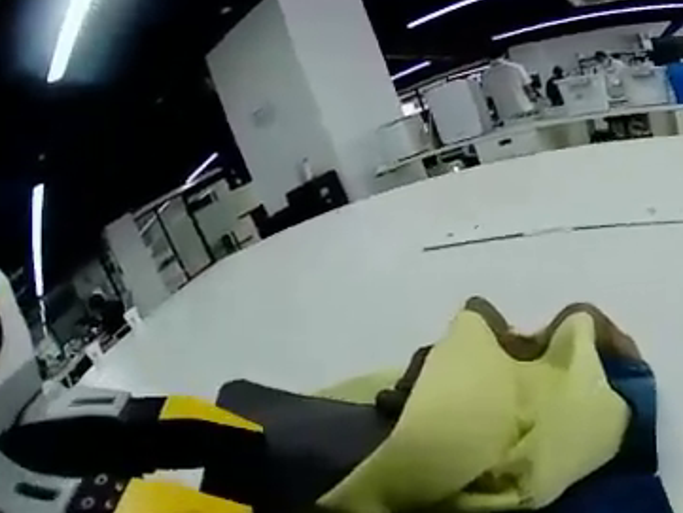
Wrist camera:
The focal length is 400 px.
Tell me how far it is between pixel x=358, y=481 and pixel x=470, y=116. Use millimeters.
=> About 2417mm, straight-line.
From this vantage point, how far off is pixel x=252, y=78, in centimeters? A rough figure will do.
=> I'd say 296cm.
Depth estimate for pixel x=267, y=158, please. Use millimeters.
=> It's roughly 3166mm from the lens.
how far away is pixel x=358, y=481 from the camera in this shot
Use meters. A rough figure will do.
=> It's 0.11m away.
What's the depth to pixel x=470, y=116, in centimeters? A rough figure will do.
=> Pixel x=470, y=116 sits about 222cm away.
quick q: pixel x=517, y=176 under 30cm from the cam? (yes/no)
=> no
